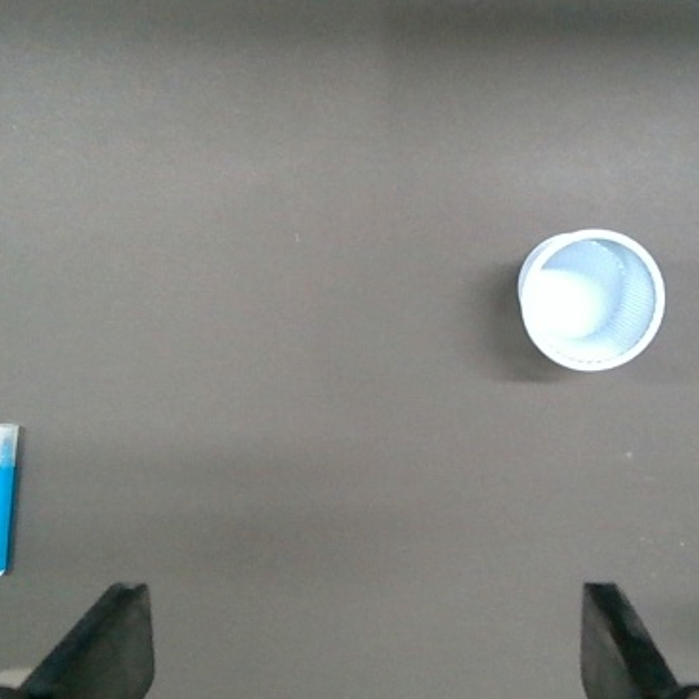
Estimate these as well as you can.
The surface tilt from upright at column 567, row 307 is 88 degrees.
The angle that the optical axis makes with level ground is 79 degrees.
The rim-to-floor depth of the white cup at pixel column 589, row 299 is 9.8 cm.
